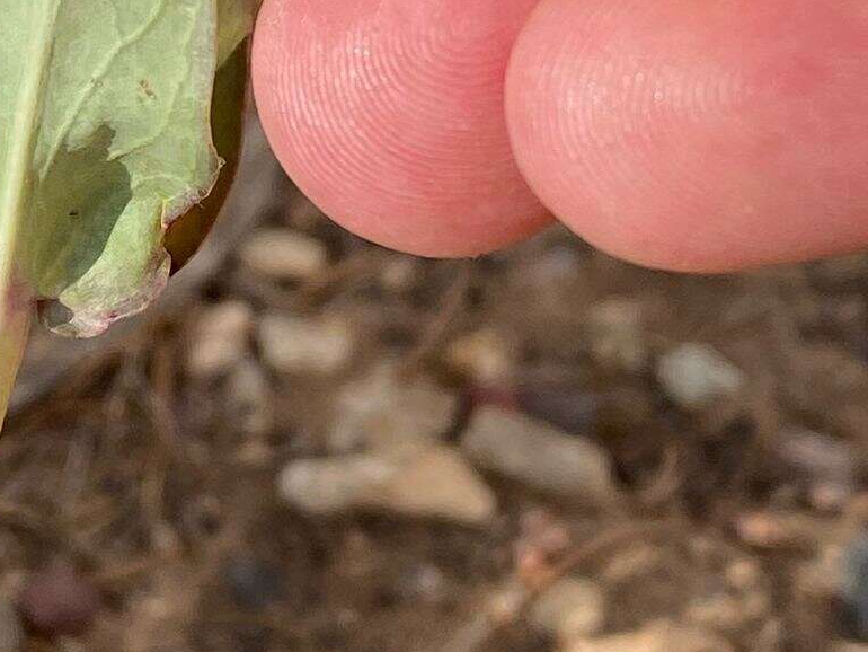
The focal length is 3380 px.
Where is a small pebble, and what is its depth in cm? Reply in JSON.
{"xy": [391, 487], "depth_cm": 40.1}
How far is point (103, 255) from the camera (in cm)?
29.1
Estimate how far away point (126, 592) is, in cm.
39.4
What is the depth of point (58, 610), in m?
0.389
